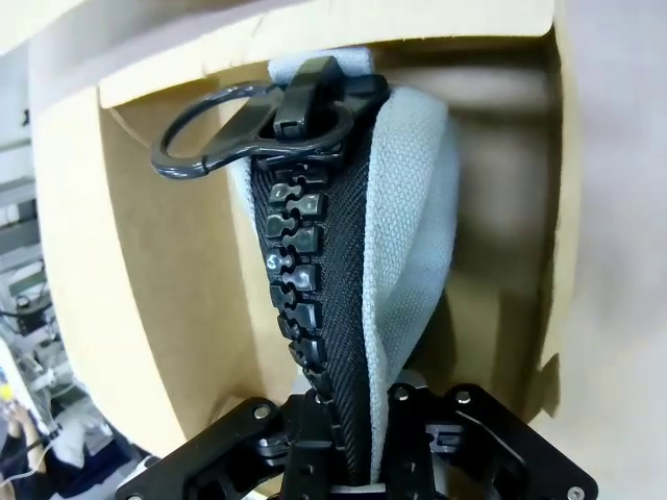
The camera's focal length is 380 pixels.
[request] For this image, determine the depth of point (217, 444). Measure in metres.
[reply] 0.086 meters
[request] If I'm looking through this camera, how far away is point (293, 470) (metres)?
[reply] 0.080 meters
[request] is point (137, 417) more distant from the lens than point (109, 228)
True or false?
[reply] true
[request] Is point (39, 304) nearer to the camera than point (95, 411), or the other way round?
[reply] point (39, 304)
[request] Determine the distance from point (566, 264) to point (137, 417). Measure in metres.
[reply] 0.268 meters
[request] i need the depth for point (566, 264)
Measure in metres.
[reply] 0.095 meters
